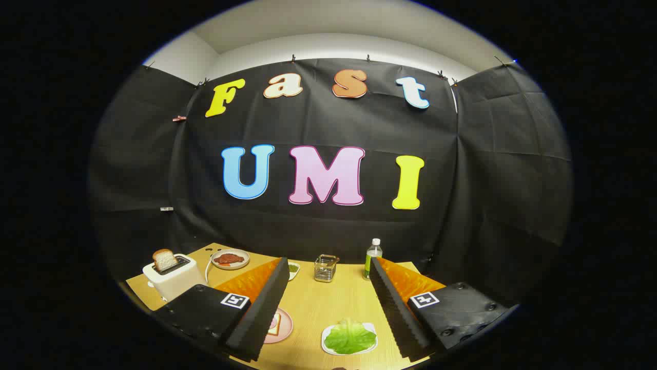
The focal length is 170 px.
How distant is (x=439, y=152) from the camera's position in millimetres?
806

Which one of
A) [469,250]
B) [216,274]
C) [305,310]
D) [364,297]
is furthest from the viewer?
[469,250]

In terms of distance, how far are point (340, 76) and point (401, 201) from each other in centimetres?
88.2

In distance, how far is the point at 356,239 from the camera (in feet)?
2.753

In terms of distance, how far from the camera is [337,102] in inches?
30.41

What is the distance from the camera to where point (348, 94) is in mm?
771

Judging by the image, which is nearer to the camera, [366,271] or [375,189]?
[366,271]

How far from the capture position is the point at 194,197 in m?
0.834

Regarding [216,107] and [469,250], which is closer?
[469,250]

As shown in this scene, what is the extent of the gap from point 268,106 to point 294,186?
0.549 metres

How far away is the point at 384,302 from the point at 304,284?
2.004ft

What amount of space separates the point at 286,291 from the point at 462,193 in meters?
1.061

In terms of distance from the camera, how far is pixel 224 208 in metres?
0.836

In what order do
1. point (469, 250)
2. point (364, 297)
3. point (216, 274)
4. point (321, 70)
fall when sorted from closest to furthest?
point (364, 297) → point (216, 274) → point (469, 250) → point (321, 70)

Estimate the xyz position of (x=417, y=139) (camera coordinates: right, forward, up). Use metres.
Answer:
(0.459, 0.797, 0.327)

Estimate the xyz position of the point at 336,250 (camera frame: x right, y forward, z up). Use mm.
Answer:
(16, 843, -353)

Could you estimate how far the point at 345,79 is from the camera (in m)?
0.761

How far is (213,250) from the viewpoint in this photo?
76.4 centimetres

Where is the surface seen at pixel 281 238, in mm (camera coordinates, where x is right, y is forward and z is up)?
(-280, 840, -288)

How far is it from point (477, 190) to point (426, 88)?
801 mm

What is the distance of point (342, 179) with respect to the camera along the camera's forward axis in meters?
0.807

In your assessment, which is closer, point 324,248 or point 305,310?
point 305,310

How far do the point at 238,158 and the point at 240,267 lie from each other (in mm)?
658
